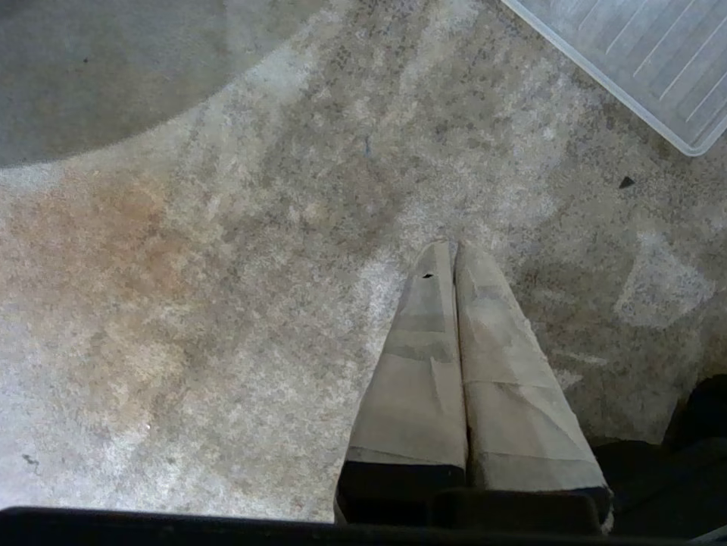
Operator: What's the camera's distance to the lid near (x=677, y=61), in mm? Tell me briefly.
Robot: The range from the camera to the lid near (x=677, y=61) is 422 millimetres.
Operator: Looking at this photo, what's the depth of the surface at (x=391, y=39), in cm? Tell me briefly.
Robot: The surface at (x=391, y=39) appears at a camera distance of 44.9 centimetres.
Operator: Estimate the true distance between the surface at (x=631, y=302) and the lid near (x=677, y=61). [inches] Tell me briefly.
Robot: From the surface at (x=631, y=302) to the lid near (x=677, y=61) it is 9.0 inches.
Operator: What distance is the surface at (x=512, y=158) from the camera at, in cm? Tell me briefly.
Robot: The surface at (x=512, y=158) sits 45.9 centimetres from the camera.
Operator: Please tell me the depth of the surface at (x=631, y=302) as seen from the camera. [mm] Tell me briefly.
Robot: Measured from the camera, the surface at (x=631, y=302) is 476 millimetres away.
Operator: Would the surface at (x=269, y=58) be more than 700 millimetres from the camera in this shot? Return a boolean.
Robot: False
